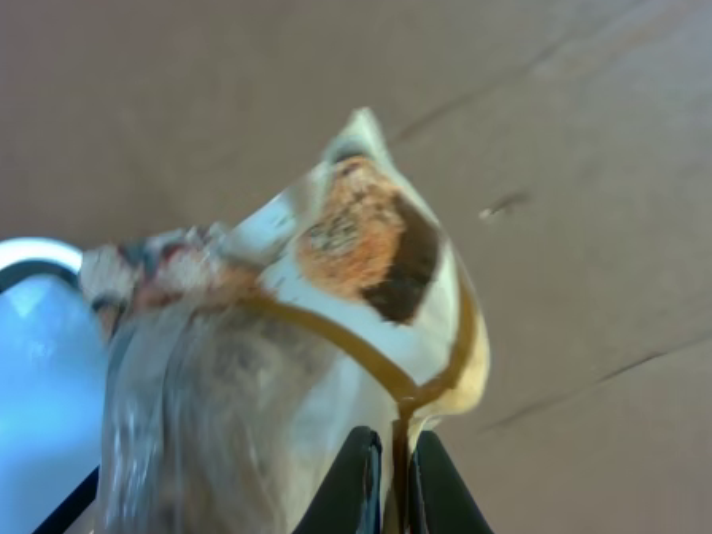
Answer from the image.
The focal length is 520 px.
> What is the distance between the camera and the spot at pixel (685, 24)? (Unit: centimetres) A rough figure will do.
~17 cm
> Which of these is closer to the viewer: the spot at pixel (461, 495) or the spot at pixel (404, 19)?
the spot at pixel (461, 495)
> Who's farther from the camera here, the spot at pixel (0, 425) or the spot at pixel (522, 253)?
the spot at pixel (522, 253)
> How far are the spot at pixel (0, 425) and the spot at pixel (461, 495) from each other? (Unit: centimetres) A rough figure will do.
~15 cm
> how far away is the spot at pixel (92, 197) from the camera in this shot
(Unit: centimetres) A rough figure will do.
~23 cm
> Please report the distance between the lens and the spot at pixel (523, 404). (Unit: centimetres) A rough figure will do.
~24 cm
